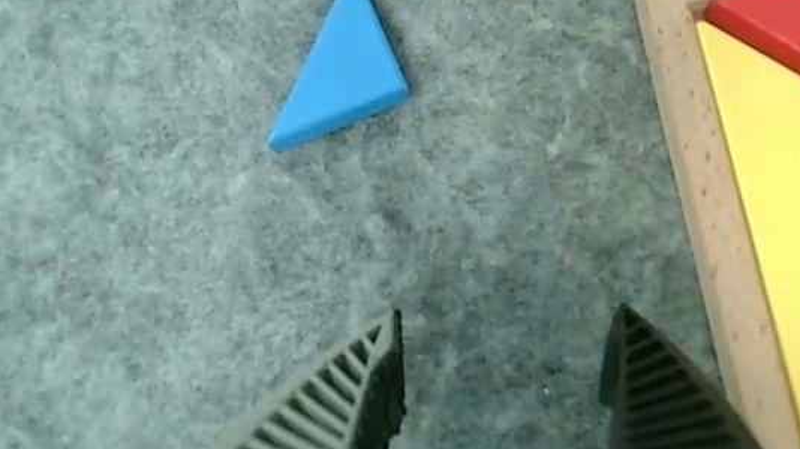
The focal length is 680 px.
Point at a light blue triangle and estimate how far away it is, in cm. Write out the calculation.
Position in the image: (342, 71)
Edge pixels: (307, 56), (402, 101)
Span in pixels = √((402 − 307)² + (101 − 56)²) = 105 px
Actual span ≈ 2.4 cm
Distance = focal length × actual span / span in pixels = 680 × 2.4 / 105 = 15.5 cm
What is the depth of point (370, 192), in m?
0.152
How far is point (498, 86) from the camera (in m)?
0.154
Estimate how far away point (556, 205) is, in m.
0.148
